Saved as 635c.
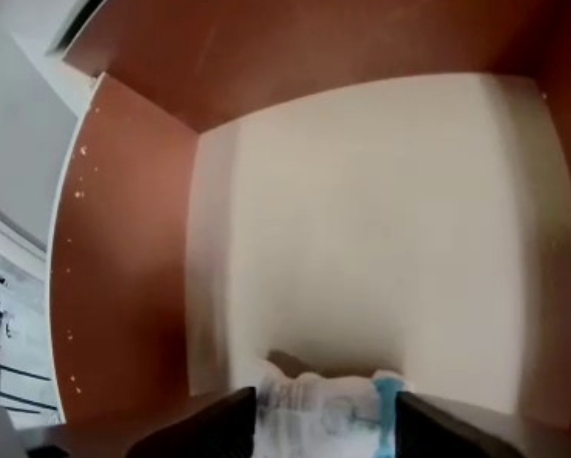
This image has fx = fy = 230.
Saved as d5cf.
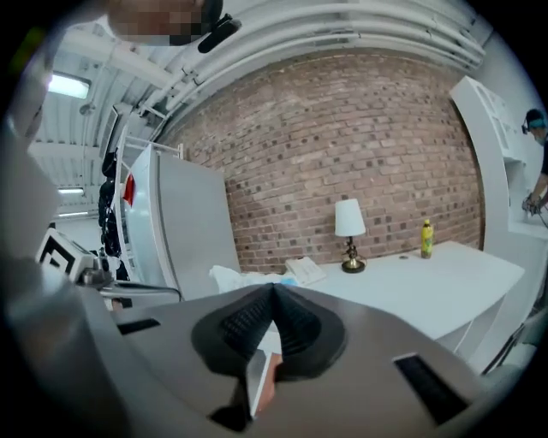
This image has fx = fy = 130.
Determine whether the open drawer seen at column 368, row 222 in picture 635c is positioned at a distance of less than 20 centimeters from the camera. yes
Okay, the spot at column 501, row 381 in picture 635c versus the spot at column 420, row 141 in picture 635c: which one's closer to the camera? the spot at column 501, row 381 in picture 635c
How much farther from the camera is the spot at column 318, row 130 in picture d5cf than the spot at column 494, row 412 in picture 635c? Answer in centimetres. 67.0 centimeters
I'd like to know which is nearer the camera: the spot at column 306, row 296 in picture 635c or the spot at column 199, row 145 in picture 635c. the spot at column 306, row 296 in picture 635c
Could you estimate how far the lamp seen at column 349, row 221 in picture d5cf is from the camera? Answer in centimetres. 57.9 centimeters
